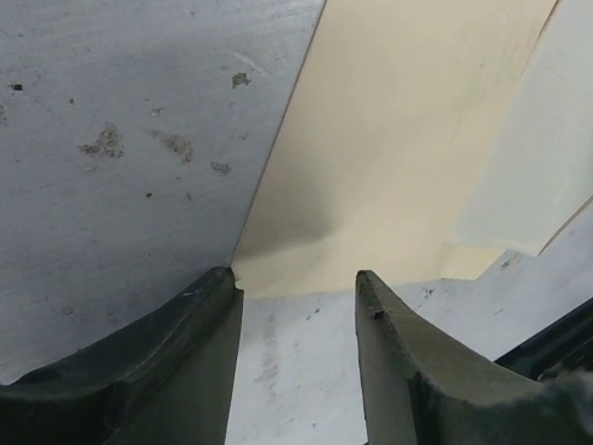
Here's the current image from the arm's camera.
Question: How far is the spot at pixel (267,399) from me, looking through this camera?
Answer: 205 mm.

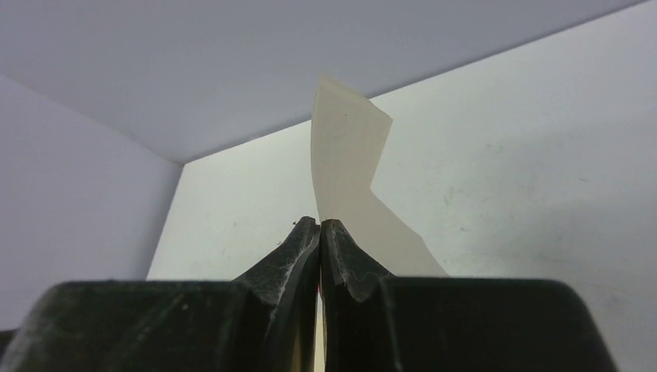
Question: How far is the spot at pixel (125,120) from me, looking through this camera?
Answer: 841 mm.

